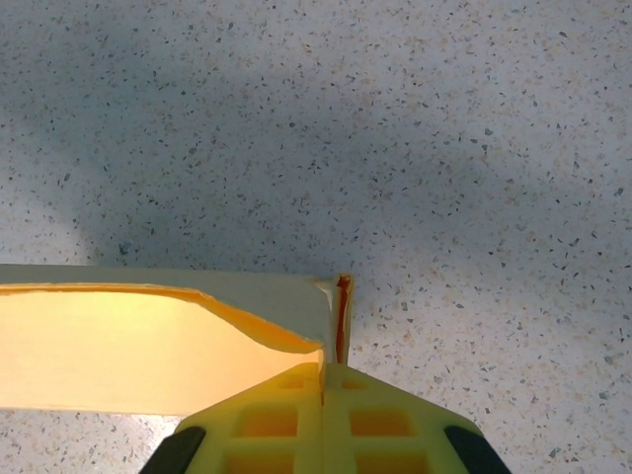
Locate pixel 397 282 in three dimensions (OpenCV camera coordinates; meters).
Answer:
(0.043, 0.022, 0.207)

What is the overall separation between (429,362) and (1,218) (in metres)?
0.278

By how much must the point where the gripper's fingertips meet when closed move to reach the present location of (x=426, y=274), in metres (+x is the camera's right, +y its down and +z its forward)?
(0.056, -0.017, 0.113)

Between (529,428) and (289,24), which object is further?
(289,24)

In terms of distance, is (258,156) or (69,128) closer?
(258,156)

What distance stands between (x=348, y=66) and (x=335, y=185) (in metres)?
0.073

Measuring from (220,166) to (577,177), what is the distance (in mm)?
197

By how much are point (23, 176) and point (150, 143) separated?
0.091 m

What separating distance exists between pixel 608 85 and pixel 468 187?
93 mm

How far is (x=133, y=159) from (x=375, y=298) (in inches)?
6.71

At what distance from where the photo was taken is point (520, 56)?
0.704 ft

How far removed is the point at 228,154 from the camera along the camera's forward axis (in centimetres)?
23.1

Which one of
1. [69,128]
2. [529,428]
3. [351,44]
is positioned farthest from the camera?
[69,128]

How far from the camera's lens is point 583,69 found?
0.685 ft

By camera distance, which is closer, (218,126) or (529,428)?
(529,428)

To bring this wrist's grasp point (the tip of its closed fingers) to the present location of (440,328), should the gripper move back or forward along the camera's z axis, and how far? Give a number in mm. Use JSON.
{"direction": "forward", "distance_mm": 108}

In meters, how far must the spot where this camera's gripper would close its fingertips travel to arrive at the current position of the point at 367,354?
0.117

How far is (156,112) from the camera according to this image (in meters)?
0.242

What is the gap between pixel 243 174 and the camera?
0.228m

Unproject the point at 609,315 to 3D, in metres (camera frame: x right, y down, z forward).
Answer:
(0.145, 0.037, 0.190)

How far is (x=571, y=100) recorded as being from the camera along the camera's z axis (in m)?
0.207

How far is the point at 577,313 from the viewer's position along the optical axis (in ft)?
0.631

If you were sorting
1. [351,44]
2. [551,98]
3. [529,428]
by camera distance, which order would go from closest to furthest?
[529,428]
[551,98]
[351,44]

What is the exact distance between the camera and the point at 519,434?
0.188 metres

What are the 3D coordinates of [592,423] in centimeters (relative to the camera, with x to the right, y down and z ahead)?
(13.3, 8.8, 18.5)

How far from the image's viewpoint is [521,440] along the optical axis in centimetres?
18.8

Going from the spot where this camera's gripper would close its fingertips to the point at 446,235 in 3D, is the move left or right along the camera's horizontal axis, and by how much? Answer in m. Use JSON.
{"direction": "right", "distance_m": 0.068}
